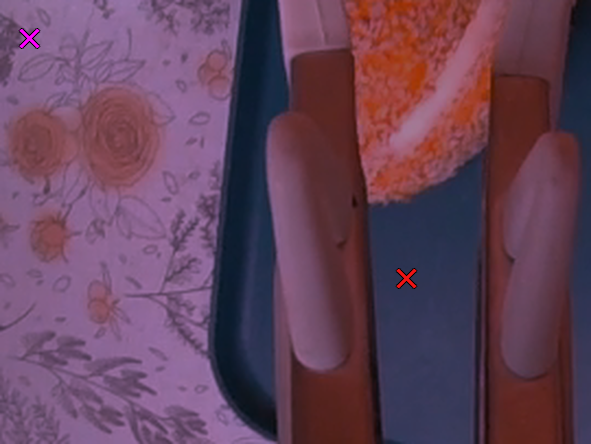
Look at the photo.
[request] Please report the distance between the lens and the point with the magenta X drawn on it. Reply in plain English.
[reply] About 37 cm from the camera.
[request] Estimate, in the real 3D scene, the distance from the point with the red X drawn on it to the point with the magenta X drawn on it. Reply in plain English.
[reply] Around 19 cm.
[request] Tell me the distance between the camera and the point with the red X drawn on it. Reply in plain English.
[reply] 29 cm, roughly.
